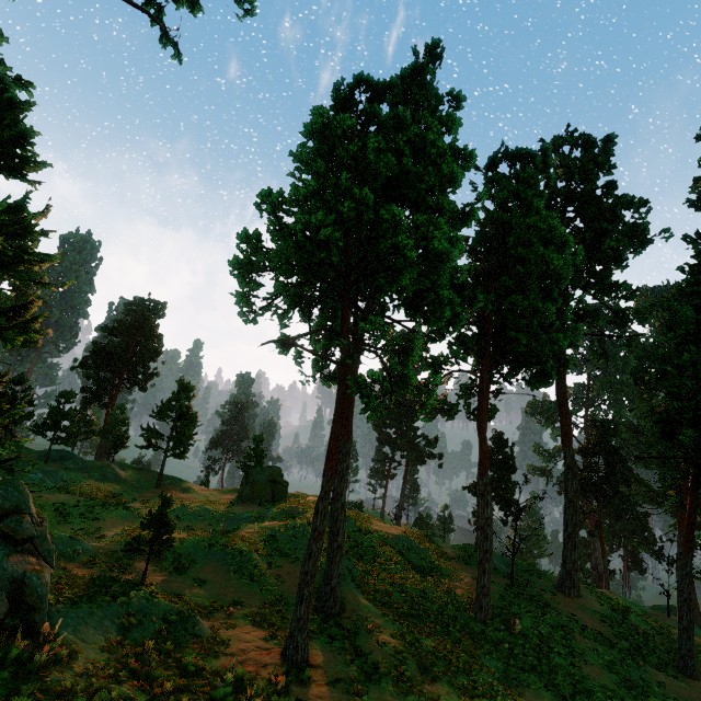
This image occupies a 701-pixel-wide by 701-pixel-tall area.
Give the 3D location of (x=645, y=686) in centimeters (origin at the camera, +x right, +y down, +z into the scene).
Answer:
(1419, 1613, 1684)

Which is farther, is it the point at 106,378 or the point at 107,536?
the point at 106,378

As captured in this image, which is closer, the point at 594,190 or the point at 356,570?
the point at 356,570

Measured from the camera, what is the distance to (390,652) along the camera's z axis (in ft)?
43.5

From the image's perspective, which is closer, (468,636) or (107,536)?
(468,636)

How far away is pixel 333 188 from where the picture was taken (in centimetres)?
1420

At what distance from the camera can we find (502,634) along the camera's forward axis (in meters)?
18.1

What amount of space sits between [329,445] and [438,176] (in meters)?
13.8

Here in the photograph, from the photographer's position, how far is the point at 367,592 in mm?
18328

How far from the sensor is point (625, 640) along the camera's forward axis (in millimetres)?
21125

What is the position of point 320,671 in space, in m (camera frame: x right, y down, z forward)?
(-1.00, 10.65, 11.61)

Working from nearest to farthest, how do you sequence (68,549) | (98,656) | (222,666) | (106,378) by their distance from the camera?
1. (98,656)
2. (222,666)
3. (68,549)
4. (106,378)

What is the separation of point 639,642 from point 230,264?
31.4 meters

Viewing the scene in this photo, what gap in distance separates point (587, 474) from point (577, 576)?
26.2 meters

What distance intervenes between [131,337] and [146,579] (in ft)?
141

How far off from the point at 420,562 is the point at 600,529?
36.9 m

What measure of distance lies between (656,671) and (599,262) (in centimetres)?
3004

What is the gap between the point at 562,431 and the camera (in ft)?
92.6

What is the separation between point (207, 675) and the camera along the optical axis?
9992 millimetres

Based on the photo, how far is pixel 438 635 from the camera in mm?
16469

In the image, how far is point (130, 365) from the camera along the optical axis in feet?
157

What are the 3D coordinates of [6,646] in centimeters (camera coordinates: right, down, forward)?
(-723, 622, 736)

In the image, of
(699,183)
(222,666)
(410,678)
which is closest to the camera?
(222,666)
